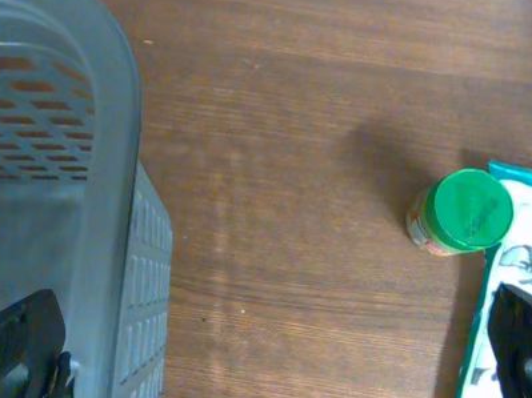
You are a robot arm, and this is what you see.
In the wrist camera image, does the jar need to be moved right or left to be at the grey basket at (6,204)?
Left.
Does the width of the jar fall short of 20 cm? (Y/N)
Y.
